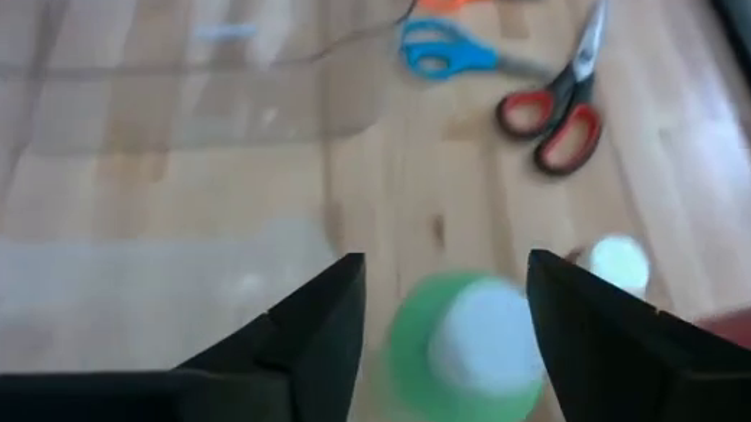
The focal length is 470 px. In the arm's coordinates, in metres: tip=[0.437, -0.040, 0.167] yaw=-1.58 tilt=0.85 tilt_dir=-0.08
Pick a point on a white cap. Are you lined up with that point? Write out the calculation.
White cap: at (468, 353)
Going straight down, the gripper lands at: (439, 315)
Offset right in the picture ≈ 0.008 m
Offset up in the picture ≈ -0.010 m
Picture right, in the arm's axes = (cos(yaw), sin(yaw)) = (cos(-1.58), sin(-1.58)) = (-0.009, -1.000)
Picture up, in the arm's axes = (-sin(yaw), cos(yaw)) = (1.000, -0.009)
Move = offset right × picture right + offset up × picture up = 0.008 × (-0.009, -1.000) + (-0.010) × (1.000, -0.009) = (-0.010, -0.008) m
Goal = tip + move = (0.437, -0.040) + (-0.010, -0.008) = (0.427, -0.048) m
Distance to move = √((-0.010)² + (-0.008)²) = 0.013 m
Lined up (within 0.02 m)? 0.013 < 0.02, so yes
